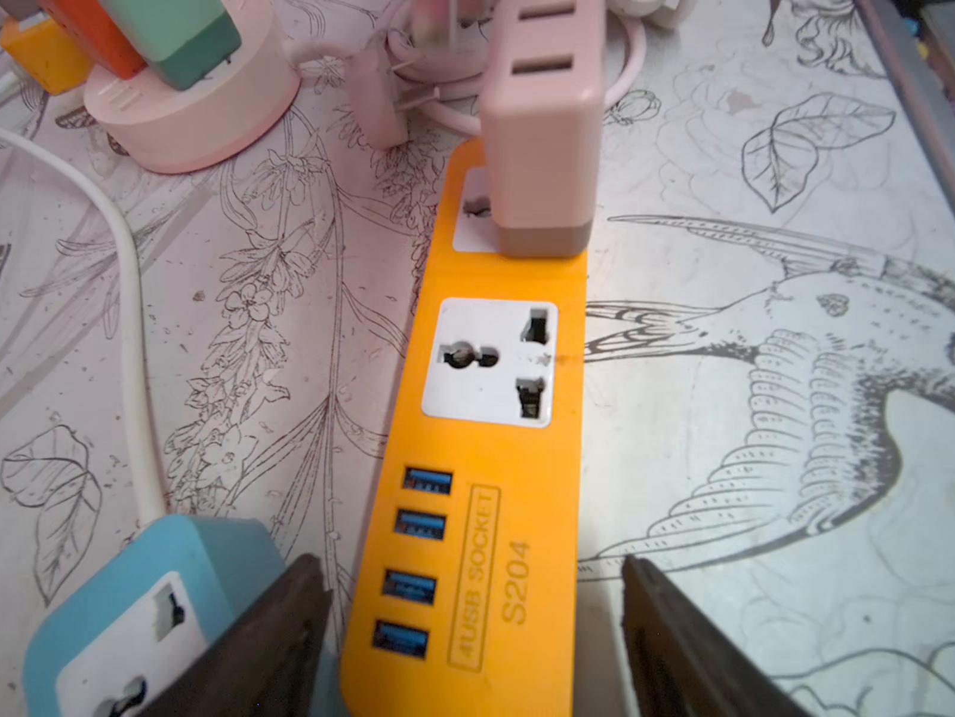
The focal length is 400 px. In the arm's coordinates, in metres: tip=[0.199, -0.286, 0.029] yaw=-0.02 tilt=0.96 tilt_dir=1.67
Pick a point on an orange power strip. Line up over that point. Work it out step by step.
Orange power strip: at (460, 631)
Where the gripper would land: (477, 578)
Offset right in the image ≈ -0.002 m
Offset up in the image ≈ -0.009 m
Image right, in the arm's axes = (cos(yaw), sin(yaw)) = (cos(-0.02), sin(-0.02)) = (1.000, -0.020)
Image up, in the arm's axes = (-sin(yaw), cos(yaw)) = (0.020, 1.000)
Move = offset right × image right + offset up × image up = -0.002 × (1.000, -0.020) + (-0.009) × (0.020, 1.000) = (-0.002, -0.009) m
Target = tip + move = (0.199, -0.286) + (-0.002, -0.009) = (0.197, -0.295) m
Length of the move = √((-0.002)² + (-0.009)²) = 0.009 m
Already lined up (within 0.02 m)? 0.009 < 0.02, so yes
